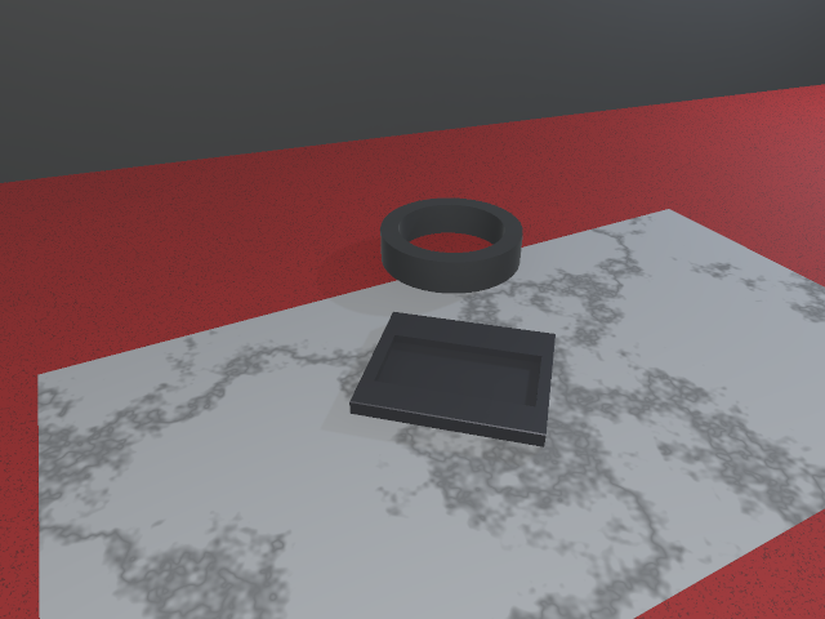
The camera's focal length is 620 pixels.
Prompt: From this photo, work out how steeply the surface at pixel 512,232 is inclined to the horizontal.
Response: 0°

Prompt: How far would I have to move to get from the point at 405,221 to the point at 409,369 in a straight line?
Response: 15.3 cm

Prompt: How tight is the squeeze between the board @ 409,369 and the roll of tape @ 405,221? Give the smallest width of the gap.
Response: 4.0 cm

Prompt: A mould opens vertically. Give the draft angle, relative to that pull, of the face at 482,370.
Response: 90°

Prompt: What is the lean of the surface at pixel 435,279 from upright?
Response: 0°

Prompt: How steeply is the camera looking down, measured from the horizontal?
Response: 34°

